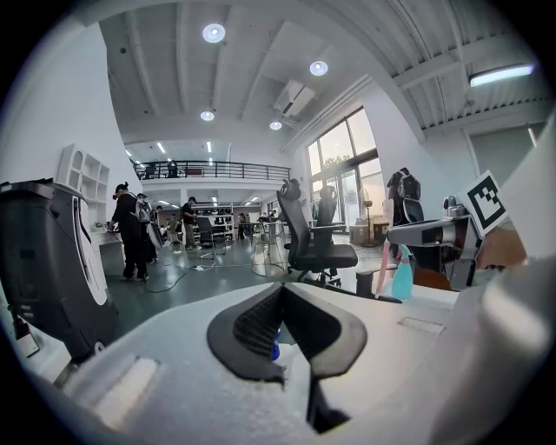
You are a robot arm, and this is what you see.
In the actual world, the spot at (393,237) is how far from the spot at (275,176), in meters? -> Approximately 6.76 meters.
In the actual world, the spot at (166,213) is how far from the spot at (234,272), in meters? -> Approximately 5.87 meters.
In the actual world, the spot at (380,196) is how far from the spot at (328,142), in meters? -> Approximately 3.21 meters.
